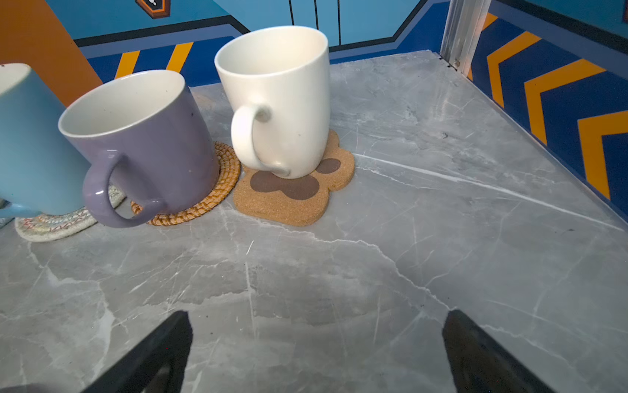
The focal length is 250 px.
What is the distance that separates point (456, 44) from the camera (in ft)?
1.302

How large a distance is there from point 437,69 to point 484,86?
9.9 cm

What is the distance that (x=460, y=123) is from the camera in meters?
0.269

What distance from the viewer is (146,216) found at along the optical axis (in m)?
0.189

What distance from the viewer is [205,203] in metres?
0.234

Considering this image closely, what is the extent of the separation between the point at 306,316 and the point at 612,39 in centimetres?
35.1

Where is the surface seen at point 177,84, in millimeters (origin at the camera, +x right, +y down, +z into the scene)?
(-116, -90, 210)

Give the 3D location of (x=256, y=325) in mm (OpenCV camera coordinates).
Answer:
(-37, 78, 170)

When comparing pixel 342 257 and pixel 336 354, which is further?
pixel 342 257

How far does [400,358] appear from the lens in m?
0.149

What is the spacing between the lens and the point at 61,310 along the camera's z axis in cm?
19.3

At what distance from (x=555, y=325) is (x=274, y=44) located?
0.266m

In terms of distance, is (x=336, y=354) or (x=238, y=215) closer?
(x=336, y=354)

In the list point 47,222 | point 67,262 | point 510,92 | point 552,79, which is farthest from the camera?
point 510,92

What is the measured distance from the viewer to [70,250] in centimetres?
22.6

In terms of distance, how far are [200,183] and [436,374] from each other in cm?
21.2

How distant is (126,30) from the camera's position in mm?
362

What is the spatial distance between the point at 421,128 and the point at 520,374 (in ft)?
0.808

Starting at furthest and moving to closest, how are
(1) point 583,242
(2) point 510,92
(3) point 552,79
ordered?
(2) point 510,92, (3) point 552,79, (1) point 583,242

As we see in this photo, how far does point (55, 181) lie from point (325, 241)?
0.763 ft

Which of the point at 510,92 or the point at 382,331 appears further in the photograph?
the point at 510,92

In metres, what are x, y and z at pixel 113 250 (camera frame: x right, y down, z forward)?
(-0.170, 0.042, 0.221)

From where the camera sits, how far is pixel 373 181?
0.233 metres
